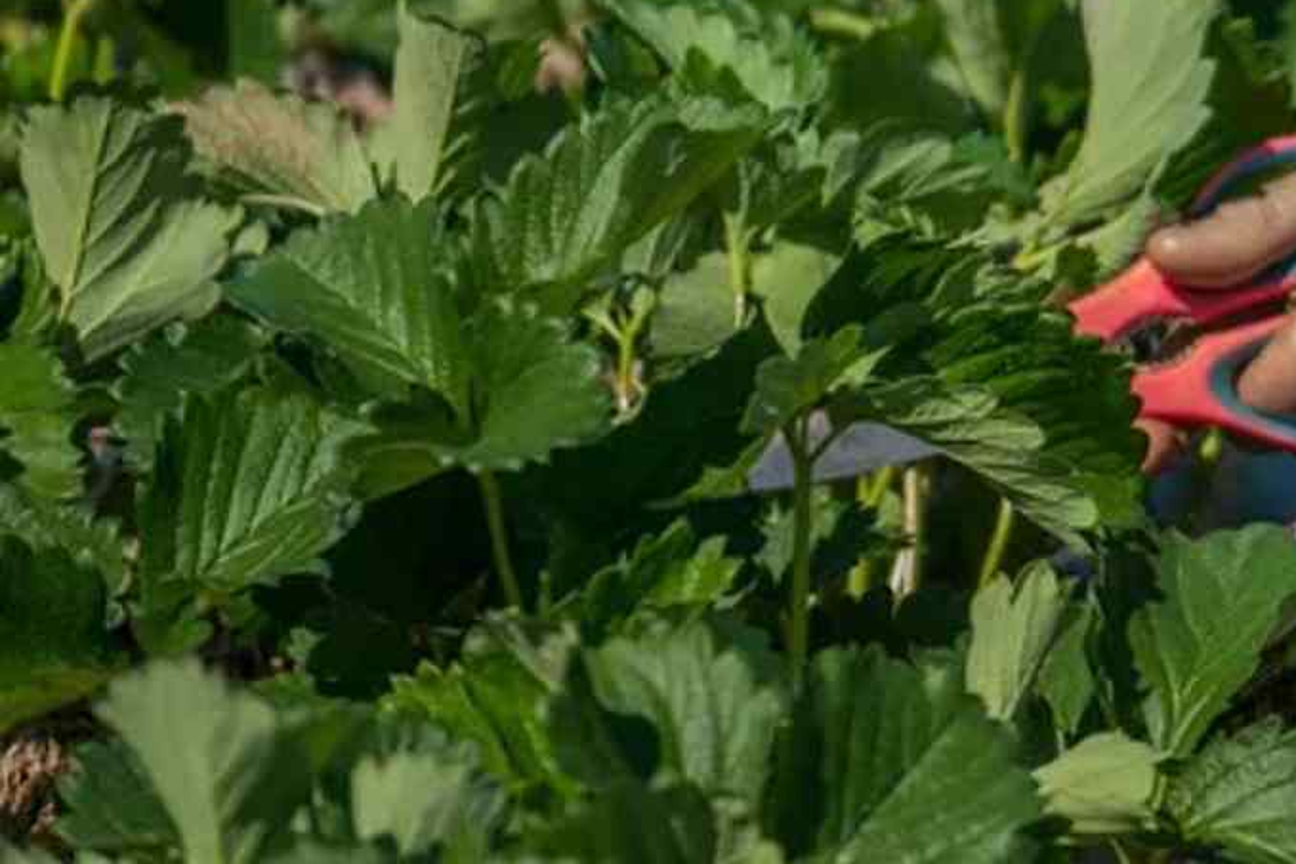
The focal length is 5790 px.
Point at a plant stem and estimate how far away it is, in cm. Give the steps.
Location: (800, 555)
Endpoints: (798, 679), (800, 426)
Apparent span = sqrt((800 - 798)^2 + (679 - 426)^2) = 253 px
Actual span ≈ 6.5 cm
Distance from the camera = focal length * actual span / apparent span = 5790 * 6.5 / 253 = 148.8 cm
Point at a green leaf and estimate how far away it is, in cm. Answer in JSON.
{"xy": [1132, 86], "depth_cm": 168.4}
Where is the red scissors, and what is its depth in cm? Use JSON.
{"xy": [1218, 355], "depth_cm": 171.5}
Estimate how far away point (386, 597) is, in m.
1.52
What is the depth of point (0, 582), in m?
1.45
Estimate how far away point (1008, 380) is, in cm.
150.1
